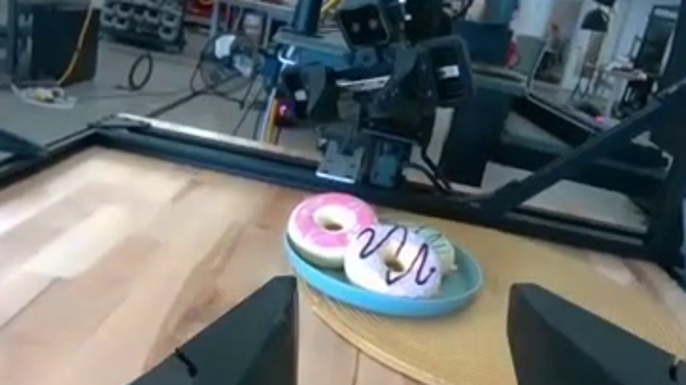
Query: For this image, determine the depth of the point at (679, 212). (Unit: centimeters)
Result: 63.8 cm.
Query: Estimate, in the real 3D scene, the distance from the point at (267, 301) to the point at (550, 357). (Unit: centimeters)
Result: 4.3 cm.
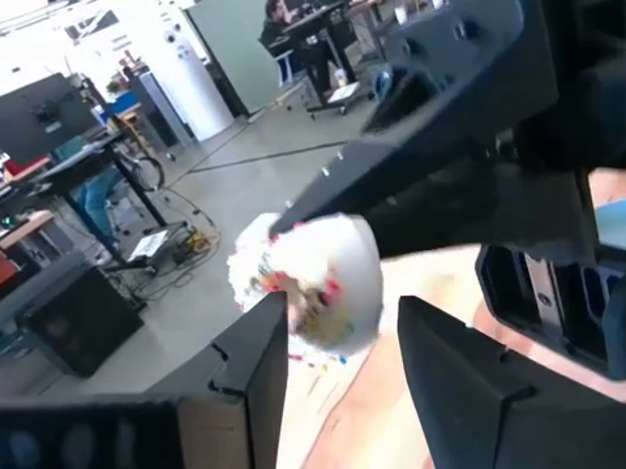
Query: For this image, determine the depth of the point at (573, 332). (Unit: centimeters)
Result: 15.7 cm.
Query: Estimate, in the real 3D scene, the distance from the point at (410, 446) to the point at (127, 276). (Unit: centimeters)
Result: 330.9 cm.
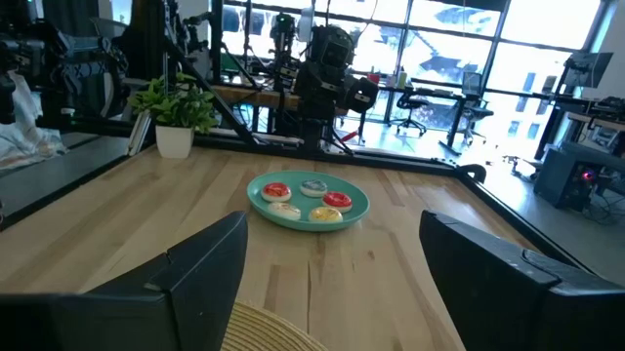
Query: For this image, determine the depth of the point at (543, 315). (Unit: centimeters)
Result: 6.0 cm.
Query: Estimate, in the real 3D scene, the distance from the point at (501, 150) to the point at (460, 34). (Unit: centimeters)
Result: 168.4 cm.
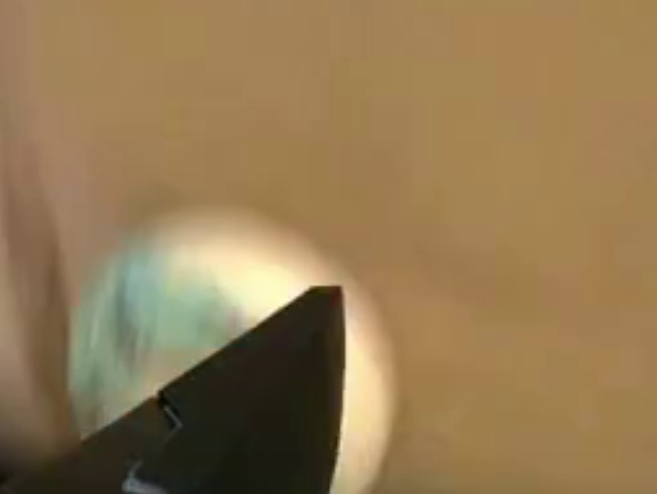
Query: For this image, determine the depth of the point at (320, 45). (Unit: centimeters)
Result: 17.9 cm.
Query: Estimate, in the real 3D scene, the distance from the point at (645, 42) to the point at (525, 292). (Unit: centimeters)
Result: 6.1 cm.
